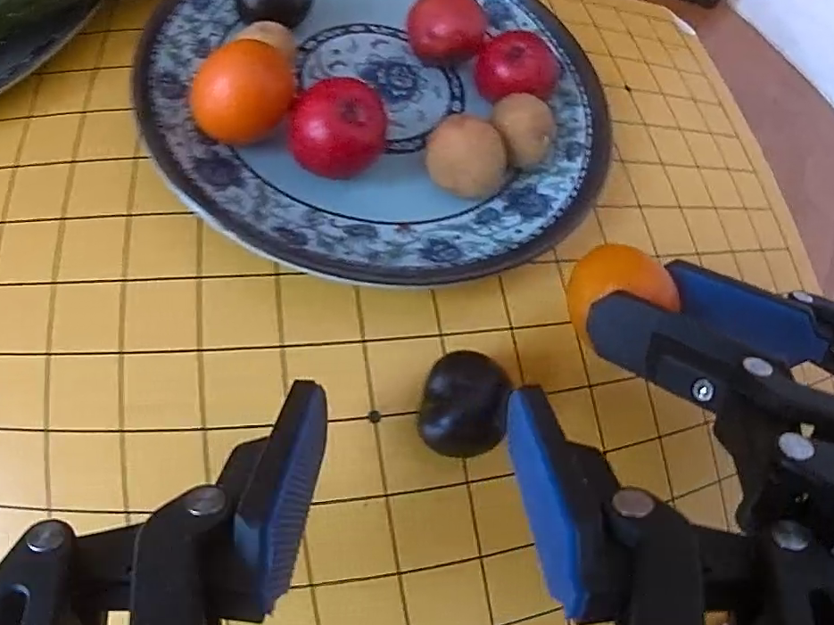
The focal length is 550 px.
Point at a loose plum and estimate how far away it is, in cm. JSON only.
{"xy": [462, 402], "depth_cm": 13.2}
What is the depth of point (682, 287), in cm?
15.0
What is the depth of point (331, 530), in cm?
13.0
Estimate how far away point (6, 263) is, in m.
0.137
